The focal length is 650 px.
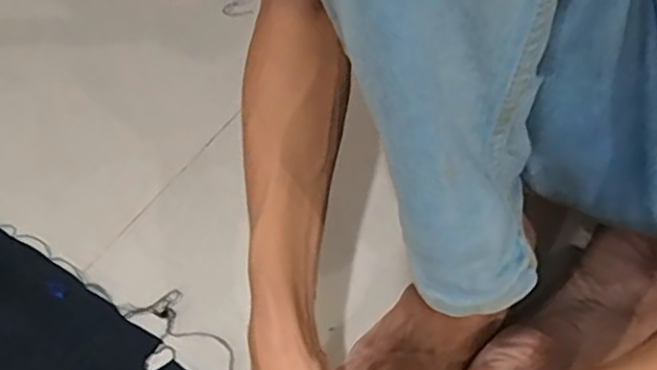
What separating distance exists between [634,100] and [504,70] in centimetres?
10.3

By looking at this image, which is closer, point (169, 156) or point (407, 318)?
point (407, 318)

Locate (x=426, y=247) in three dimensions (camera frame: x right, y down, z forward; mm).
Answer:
(51, 33, 343)

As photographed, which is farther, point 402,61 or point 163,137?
point 163,137

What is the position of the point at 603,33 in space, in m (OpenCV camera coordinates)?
(0.127, -0.070, 0.313)

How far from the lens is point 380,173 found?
59.8 centimetres

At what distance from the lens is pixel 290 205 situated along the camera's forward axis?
0.411m

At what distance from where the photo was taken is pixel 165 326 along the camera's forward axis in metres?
0.511

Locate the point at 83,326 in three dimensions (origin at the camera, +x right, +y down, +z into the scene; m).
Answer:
(-0.197, 0.113, 0.513)

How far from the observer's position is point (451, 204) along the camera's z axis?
32.2 centimetres

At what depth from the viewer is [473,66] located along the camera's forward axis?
0.939 ft

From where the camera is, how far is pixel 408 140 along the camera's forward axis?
28.6 cm

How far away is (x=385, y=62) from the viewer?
0.259 meters

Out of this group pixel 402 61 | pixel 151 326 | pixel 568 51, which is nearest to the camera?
pixel 402 61

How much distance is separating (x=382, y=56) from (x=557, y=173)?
218 mm

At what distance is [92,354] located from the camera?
499mm

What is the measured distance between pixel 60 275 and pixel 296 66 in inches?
11.07

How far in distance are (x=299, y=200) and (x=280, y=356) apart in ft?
0.324

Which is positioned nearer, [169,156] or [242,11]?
[169,156]

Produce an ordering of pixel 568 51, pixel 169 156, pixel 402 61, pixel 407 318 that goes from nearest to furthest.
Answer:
pixel 402 61
pixel 568 51
pixel 407 318
pixel 169 156

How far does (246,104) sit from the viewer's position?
430mm

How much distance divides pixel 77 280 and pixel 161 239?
7.7 centimetres

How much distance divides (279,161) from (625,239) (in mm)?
253
